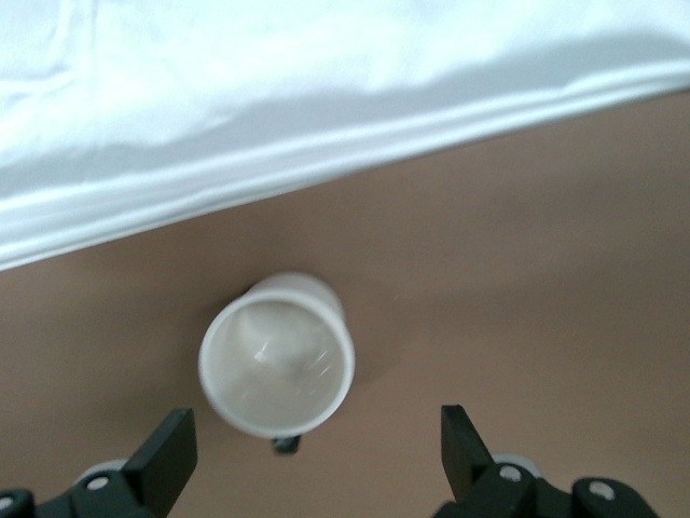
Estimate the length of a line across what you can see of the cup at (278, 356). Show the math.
Actual size ≈ 9.8 cm
Edge pixels: (236, 300), (326, 419)
Size in the image = √((326 − 236)² + (419 − 300)²) = 149 px
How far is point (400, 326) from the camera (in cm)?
33.5
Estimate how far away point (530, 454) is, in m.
0.350
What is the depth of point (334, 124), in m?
0.307
